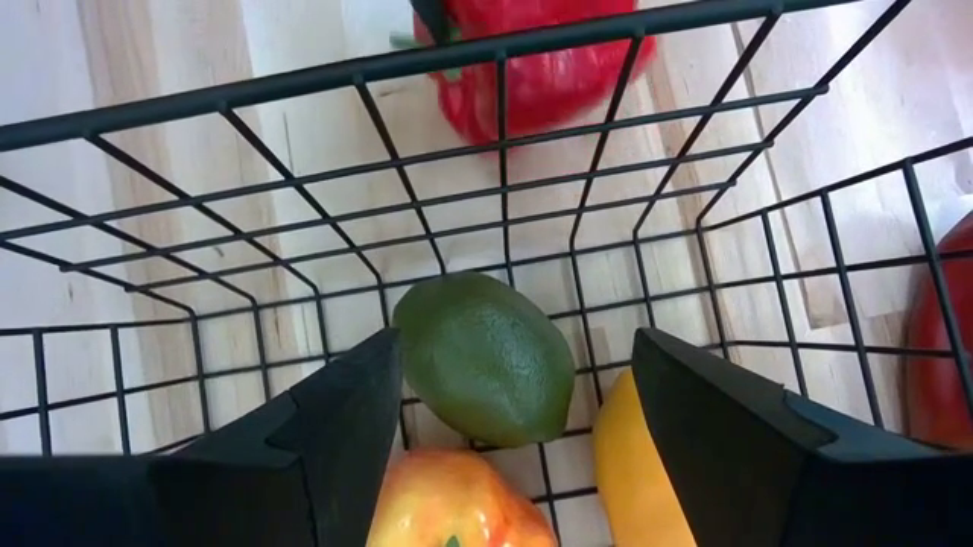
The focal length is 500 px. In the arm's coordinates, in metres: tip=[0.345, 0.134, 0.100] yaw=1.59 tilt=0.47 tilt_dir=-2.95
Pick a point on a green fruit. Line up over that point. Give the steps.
Green fruit: at (488, 363)
Spot straight below the gripper: (529, 342)
Error right in the image: about -0.013 m
Error up in the image: about -0.007 m
Image right, in the arm's axes = (cos(yaw), sin(yaw)) = (cos(1.59), sin(1.59)) = (-0.019, 1.000)
Image up, in the arm's axes = (-sin(yaw), cos(yaw)) = (-1.000, -0.019)
Move = error right * image right + error up * image up = -0.013 * (-0.019, 1.000) + (-0.007) * (-1.000, -0.019) = (0.007, -0.013) m
New position = tip + move = (0.345, 0.134) + (0.007, -0.013) = (0.352, 0.121) m
Distance to move = sqrt(0.007^2 + (-0.013)^2) = 0.015 m
Lined up to begin with (within 0.02 m)? 0.015 < 0.02, so yes
